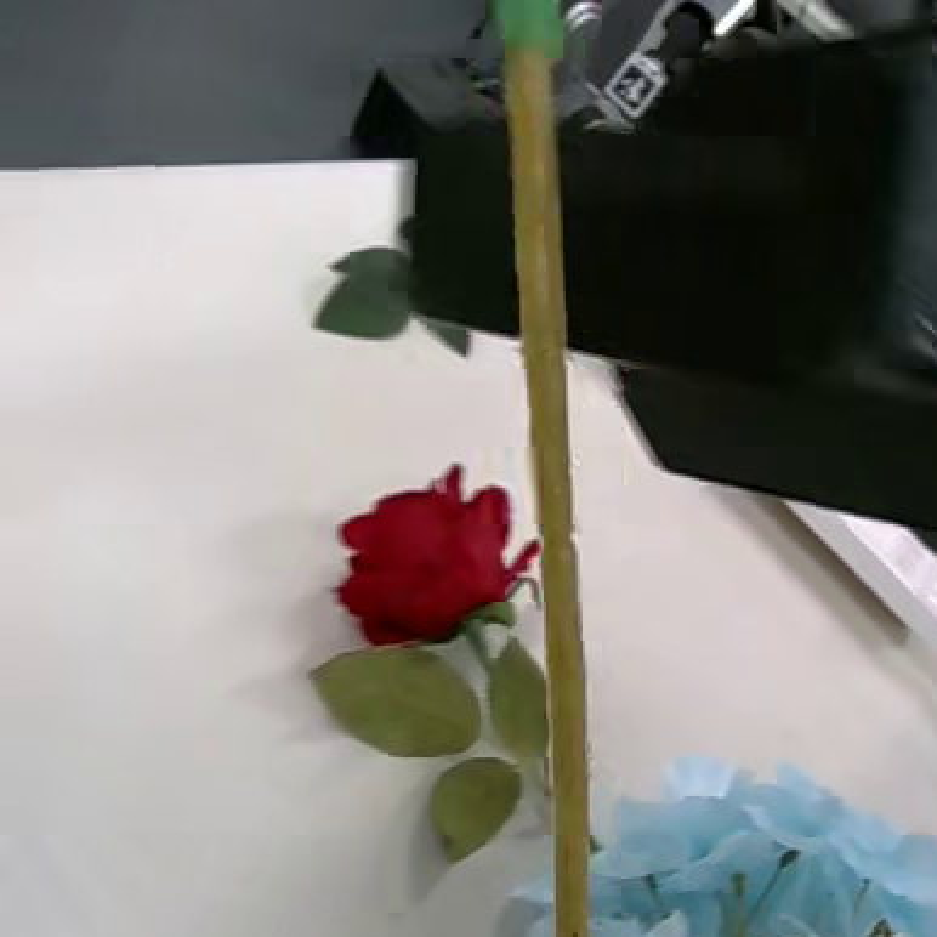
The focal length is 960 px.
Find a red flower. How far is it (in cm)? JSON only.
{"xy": [411, 564], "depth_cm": 38.8}
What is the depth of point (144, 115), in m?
1.933
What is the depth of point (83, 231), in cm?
47.7
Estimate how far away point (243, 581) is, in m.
0.398
